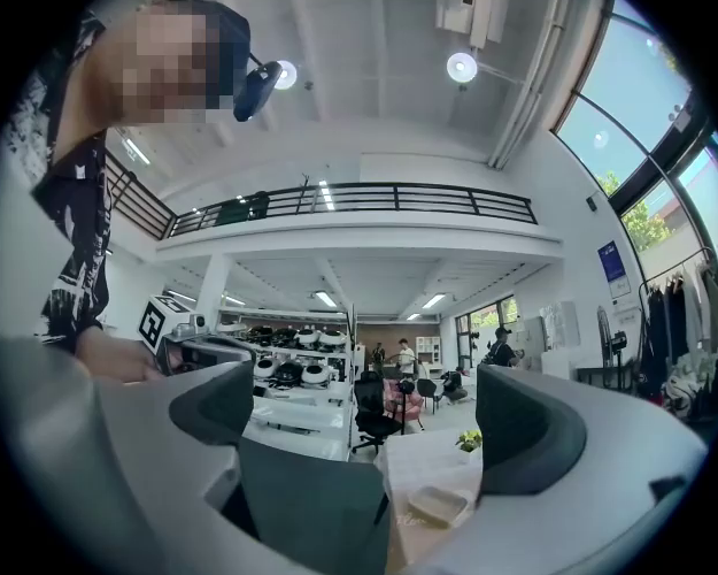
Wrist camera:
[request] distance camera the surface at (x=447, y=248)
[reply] 2135 millimetres.
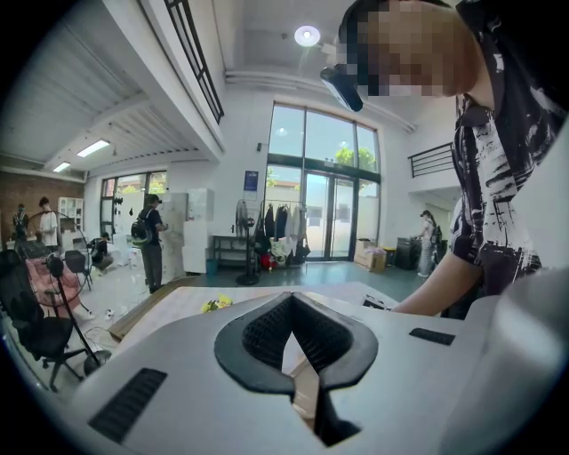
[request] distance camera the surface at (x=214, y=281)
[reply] 2277 millimetres.
